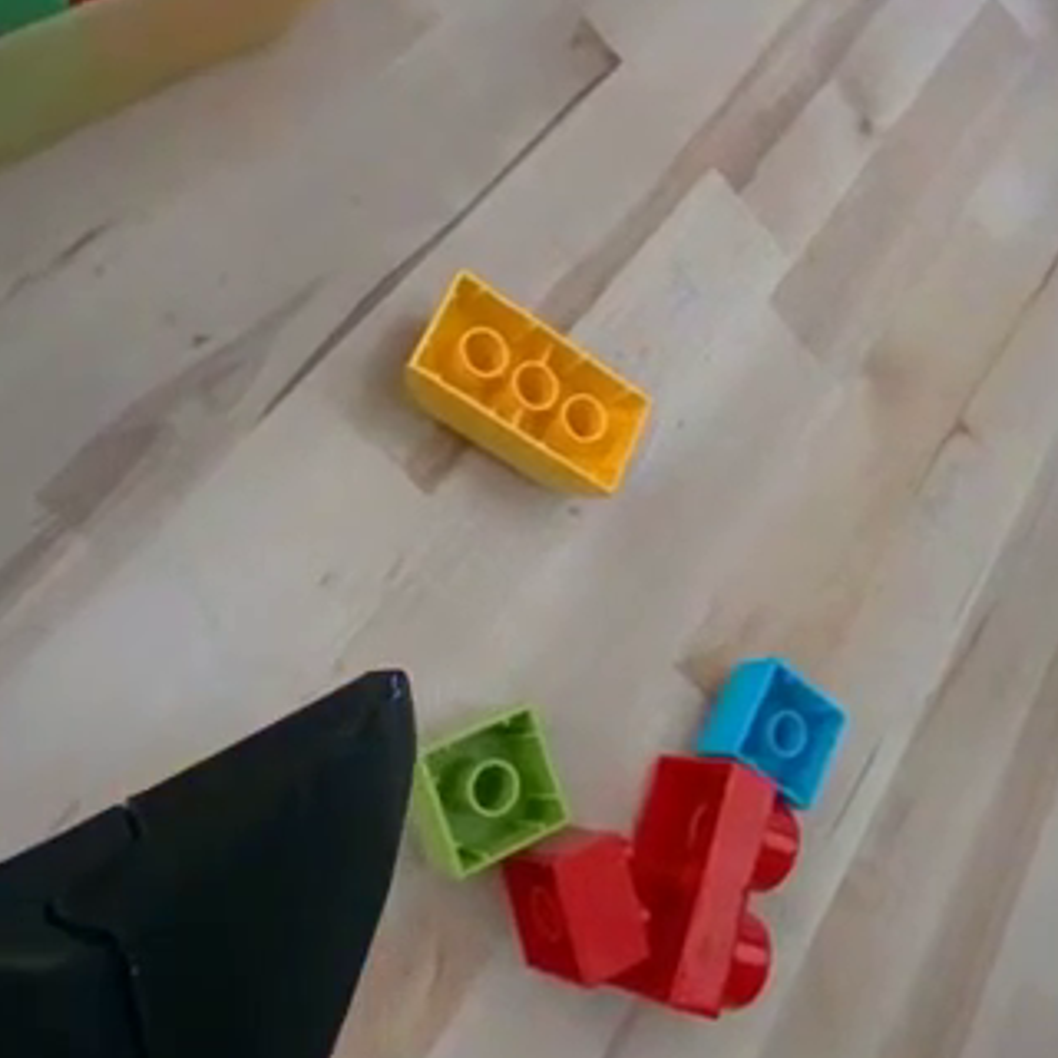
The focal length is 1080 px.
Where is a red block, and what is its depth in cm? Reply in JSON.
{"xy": [567, 877], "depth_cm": 25.4}
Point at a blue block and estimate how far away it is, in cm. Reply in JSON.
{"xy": [772, 725], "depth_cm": 30.4}
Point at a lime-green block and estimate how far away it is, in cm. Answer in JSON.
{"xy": [494, 808], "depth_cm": 25.7}
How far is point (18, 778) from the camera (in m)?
0.223
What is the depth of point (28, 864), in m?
0.068
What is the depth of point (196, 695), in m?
0.244
